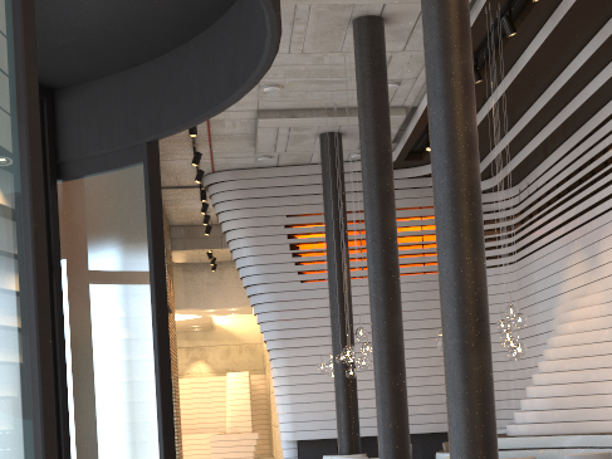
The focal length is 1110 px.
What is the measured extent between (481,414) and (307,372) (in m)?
13.2

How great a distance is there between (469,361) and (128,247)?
15.2 feet

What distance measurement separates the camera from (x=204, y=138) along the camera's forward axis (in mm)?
19211

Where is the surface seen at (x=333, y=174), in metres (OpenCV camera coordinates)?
(0.46, -0.89, 18.46)

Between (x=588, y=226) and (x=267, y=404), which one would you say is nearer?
(x=588, y=226)

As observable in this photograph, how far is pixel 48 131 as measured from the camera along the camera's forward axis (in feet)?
14.1

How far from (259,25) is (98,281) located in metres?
1.39

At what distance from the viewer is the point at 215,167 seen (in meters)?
21.4

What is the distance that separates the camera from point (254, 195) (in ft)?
70.6

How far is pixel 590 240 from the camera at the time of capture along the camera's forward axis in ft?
52.0

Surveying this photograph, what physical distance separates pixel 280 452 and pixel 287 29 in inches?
700

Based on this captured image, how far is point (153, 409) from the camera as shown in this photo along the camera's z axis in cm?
398

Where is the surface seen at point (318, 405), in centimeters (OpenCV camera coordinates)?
(24, 339, 2120)

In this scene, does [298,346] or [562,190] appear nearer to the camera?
[562,190]

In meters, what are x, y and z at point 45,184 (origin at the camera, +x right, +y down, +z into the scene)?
(-0.97, -0.16, 4.26)

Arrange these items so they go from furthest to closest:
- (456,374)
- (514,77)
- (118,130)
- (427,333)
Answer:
1. (427,333)
2. (514,77)
3. (456,374)
4. (118,130)

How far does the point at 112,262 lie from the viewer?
164 inches

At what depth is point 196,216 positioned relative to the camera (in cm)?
2639

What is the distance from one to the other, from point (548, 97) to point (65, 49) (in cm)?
1253

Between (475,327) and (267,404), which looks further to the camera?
(267,404)

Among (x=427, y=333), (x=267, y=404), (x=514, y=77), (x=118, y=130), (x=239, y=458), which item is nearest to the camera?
(x=118, y=130)

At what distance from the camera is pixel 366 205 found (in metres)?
13.0

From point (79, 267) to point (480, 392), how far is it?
15.2ft
